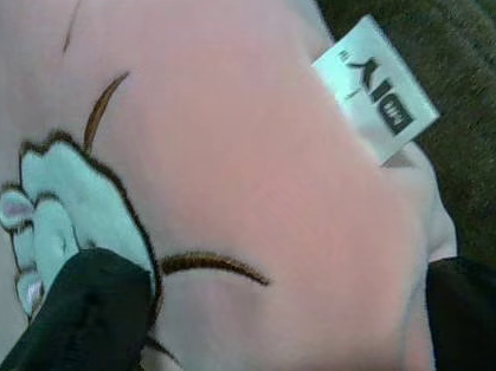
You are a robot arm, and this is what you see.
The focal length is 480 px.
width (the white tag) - 1.3 centimetres
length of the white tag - 2.3 centimetres
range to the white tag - 8.8 centimetres
